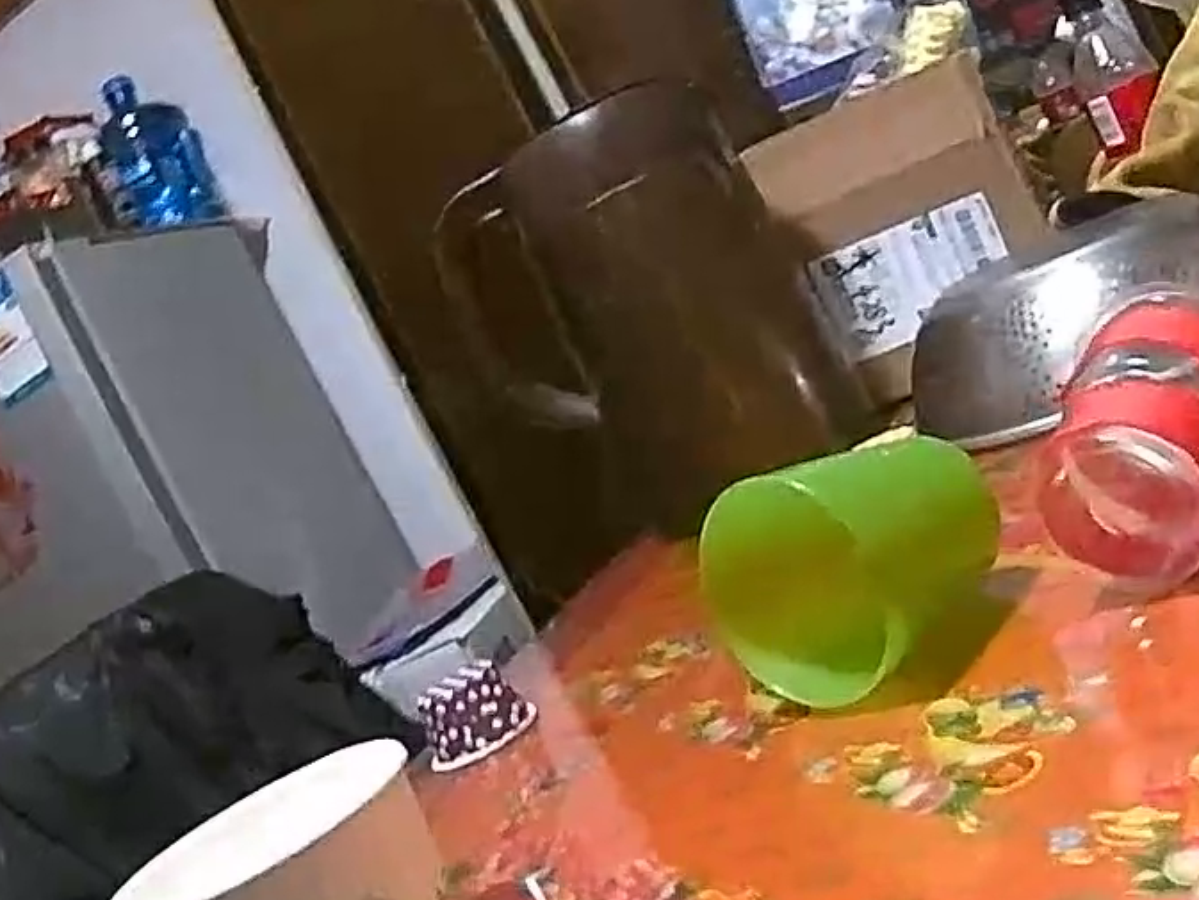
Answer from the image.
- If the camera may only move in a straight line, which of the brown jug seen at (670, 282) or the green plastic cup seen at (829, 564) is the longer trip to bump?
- the brown jug
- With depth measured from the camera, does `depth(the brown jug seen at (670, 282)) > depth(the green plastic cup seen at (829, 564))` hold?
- yes
